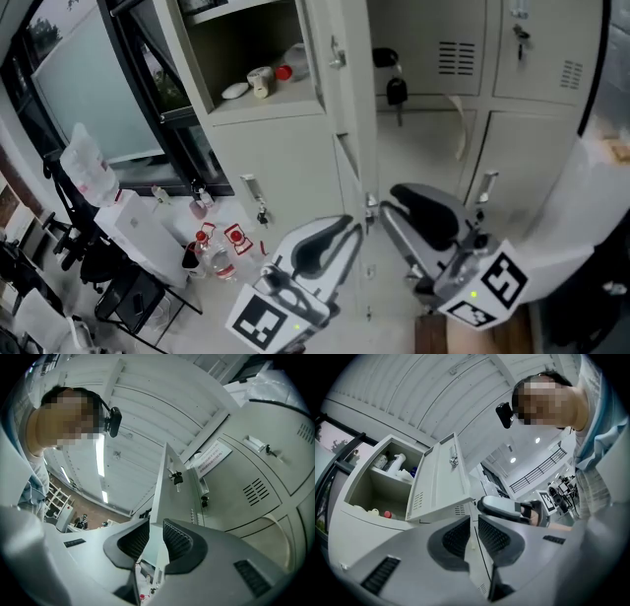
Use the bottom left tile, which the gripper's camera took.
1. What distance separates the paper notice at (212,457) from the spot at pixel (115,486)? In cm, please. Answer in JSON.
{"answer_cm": 305.8}
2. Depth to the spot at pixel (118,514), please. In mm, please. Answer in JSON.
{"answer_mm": 4072}
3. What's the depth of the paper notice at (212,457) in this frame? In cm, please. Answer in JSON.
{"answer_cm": 32.5}
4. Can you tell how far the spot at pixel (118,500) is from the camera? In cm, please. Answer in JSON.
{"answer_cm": 356.0}
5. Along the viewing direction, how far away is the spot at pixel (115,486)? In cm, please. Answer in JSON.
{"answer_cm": 272.3}
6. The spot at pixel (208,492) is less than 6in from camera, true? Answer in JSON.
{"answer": false}
